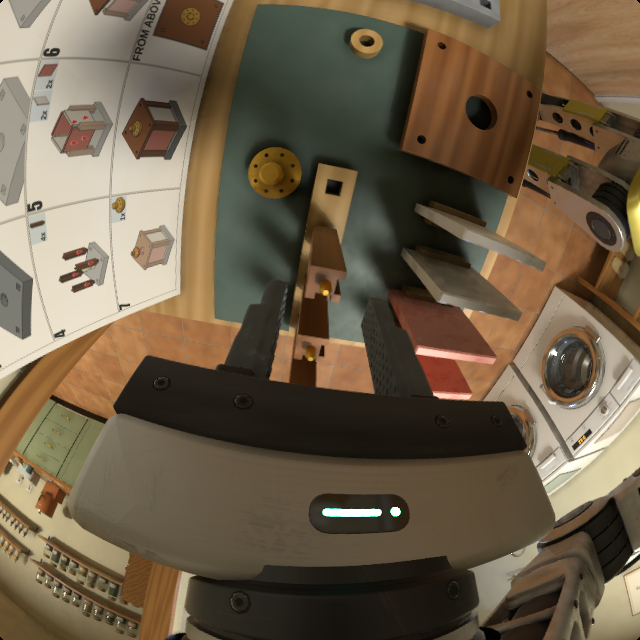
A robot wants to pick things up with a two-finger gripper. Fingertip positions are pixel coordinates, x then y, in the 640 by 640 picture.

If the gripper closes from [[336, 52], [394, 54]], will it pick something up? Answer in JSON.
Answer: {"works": true}

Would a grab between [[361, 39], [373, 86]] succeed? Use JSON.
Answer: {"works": false, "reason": "finger_hits_object"}

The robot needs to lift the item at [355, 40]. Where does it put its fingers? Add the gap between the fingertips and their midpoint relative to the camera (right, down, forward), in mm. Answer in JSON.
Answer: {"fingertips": [[339, 37], [389, 54]], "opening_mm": 54, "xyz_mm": [46, -281, 173]}

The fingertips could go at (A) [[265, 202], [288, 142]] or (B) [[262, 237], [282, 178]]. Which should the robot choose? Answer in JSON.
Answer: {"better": "A", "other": "finger_hits_object"}

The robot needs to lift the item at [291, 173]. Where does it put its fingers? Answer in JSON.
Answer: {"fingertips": [[271, 138], [281, 206]]}

